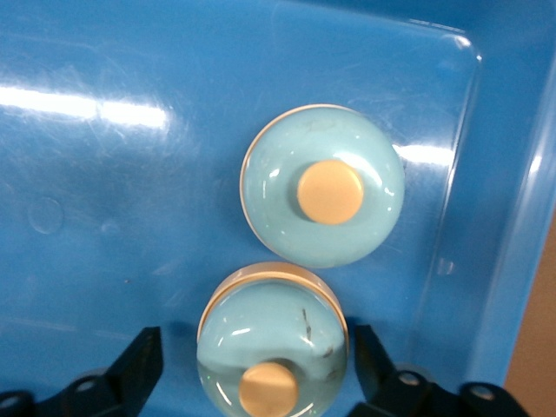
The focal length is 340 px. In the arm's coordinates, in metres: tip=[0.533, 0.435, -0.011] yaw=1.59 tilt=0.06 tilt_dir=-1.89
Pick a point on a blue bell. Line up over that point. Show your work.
Blue bell: at (274, 334)
Spot straight below the gripper: (257, 332)
Error right in the image: about 0.010 m
Error up in the image: about 0.021 m
Image right, in the arm's axes = (cos(yaw), sin(yaw)) = (cos(1.59), sin(1.59)) = (-0.019, 1.000)
Image up, in the arm's axes = (-sin(yaw), cos(yaw)) = (-1.000, -0.019)
Move = error right * image right + error up * image up = 0.010 * (-0.019, 1.000) + 0.021 * (-1.000, -0.019) = (-0.021, 0.010) m
New position = tip + move = (0.533, 0.435) + (-0.021, 0.010) = (0.512, 0.445) m
Distance to move = sqrt((-0.021)^2 + 0.010^2) = 0.023 m
Lined up to begin with (within 0.02 m)? 0.023 >= 0.02, so no
